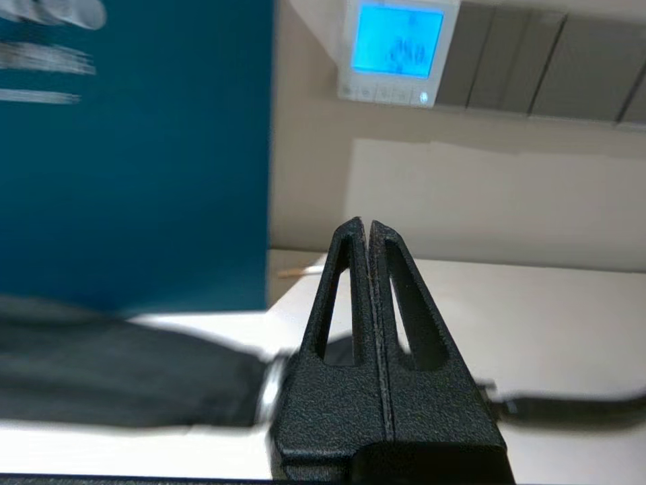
Tell me the distance between the camera and the buttons at pixel (385,94). I need it in meters. Return JSON. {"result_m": 0.371}
How far does the camera sit from point (309,227) in meters? Return JSON. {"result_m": 0.491}
Does point (93,172) or point (508,163) sit farther from the camera? Return JSON. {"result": "point (508,163)"}
For this image, determine the depth of point (268,95). I need it in meters. Return JSON. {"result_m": 0.280}
